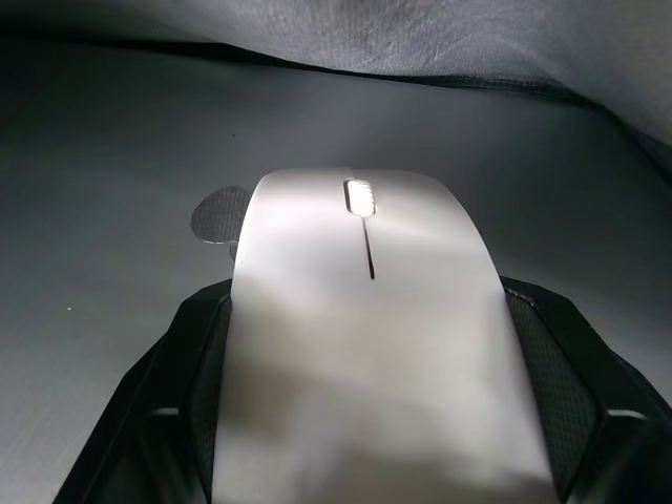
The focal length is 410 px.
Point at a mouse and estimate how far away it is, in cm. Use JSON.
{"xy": [376, 383], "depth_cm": 6.9}
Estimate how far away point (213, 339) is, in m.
0.070
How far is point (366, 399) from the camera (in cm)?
6.8
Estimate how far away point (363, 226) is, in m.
0.091
